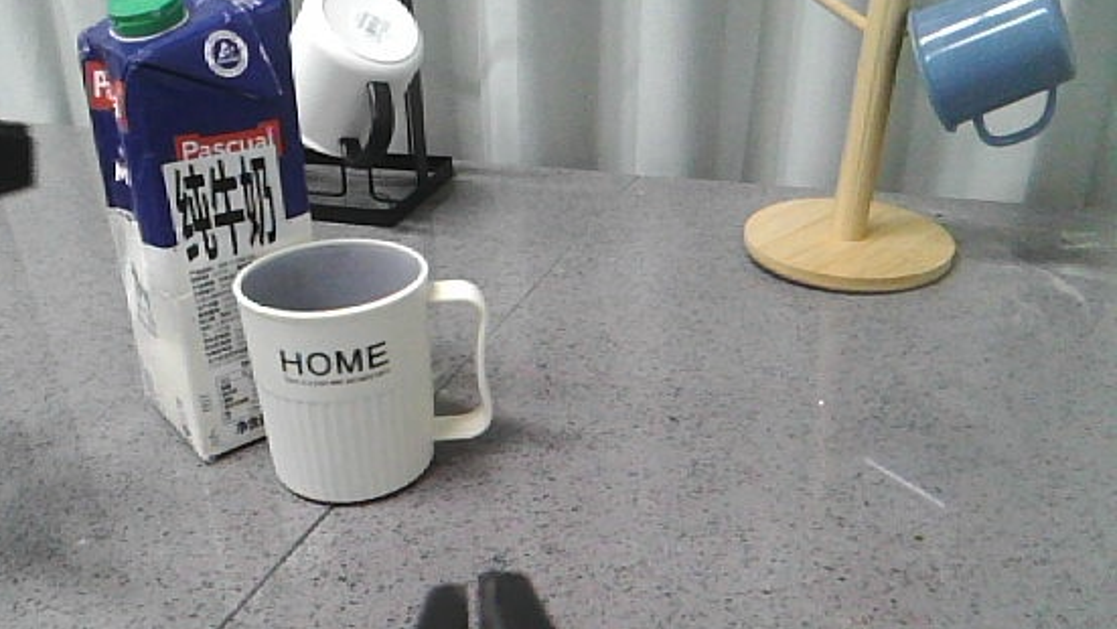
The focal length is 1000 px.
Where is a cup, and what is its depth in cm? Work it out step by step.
Pixel: (313, 392)
Endpoints: (347, 240), (401, 486)
Apparent span = sqrt((401 - 347)^2 + (486 - 240)^2) = 252 px
Physical span ≈ 11.4 cm
Distance from the camera = focal length * physical span / apparent span = 1000 * 11.4 / 252 = 45.2 cm
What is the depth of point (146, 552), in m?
0.426
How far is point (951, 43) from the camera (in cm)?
55.0
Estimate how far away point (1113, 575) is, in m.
0.384
